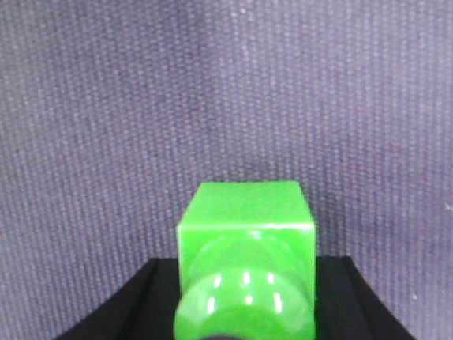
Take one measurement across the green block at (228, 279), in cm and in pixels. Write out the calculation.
Physical size ≈ 3.0 cm
Opposite edges: (179, 279), (314, 280)
Size in the image = sqrt((314 - 179)^2 + (280 - 279)^2) = 135 px
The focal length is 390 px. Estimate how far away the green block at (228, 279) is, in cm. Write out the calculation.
Distance from the camera = focal length * physical size / size in the image = 390 * 3.0 / 135 = 8.7 cm
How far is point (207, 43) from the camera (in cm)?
12.1
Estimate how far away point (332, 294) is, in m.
0.09
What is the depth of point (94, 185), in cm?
13.6
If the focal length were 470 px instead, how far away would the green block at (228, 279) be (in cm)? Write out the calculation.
Distance from the camera = focal length * physical size / size in the image = 470 * 3.0 / 135 = 10.4 cm
